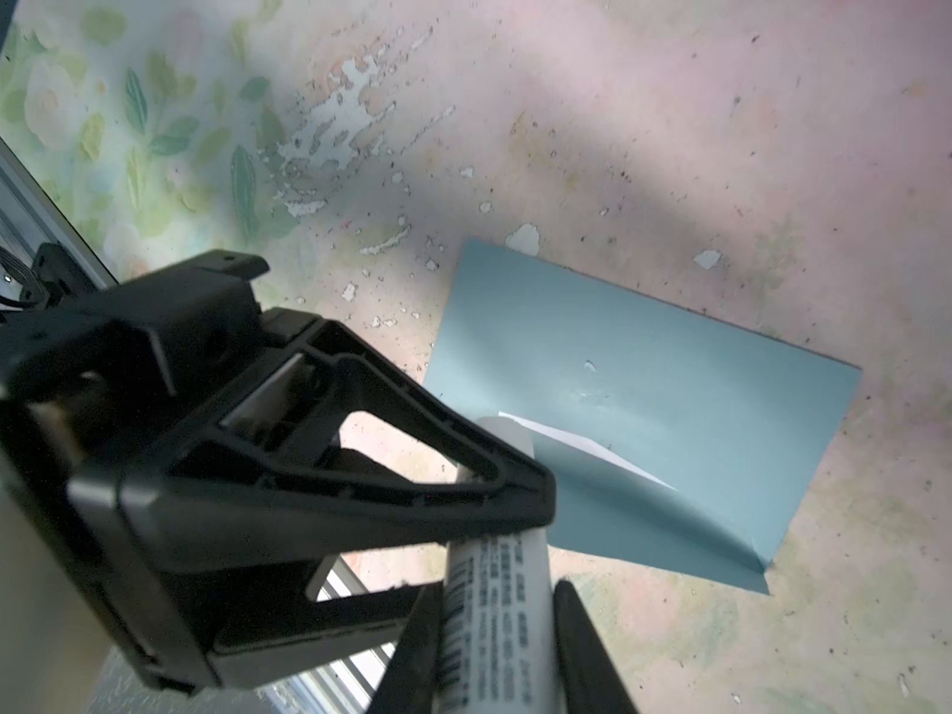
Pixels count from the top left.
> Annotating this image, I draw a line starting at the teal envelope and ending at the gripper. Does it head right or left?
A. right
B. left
B.
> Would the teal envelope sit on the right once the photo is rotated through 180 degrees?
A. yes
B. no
B.
